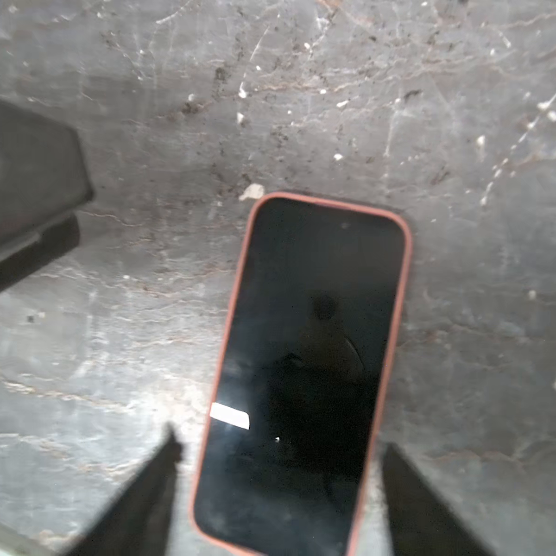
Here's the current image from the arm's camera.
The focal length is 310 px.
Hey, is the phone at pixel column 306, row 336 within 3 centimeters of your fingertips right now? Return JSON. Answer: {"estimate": false}
